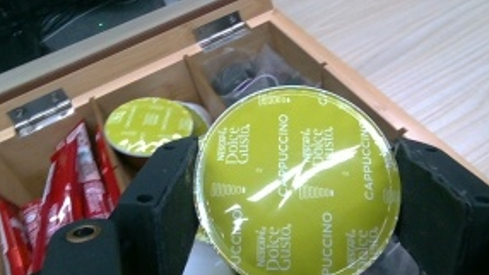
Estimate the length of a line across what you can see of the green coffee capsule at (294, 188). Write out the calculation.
Physical size ≈ 4.9 cm
Endpoints: (195, 188), (399, 188)
Size in the image = 399 - 195 = 204 px
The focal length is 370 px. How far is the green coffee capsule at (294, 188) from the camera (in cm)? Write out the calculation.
Depth = focal length · physical size / size in the image = 370 · 4.9 / 204 = 8.9 cm
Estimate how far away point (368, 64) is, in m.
0.338
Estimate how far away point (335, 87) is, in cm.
22.7
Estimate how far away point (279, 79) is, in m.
0.248
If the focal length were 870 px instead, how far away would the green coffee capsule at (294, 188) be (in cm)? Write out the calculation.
Depth = focal length · physical size / size in the image = 870 · 4.9 / 204 = 20.9 cm
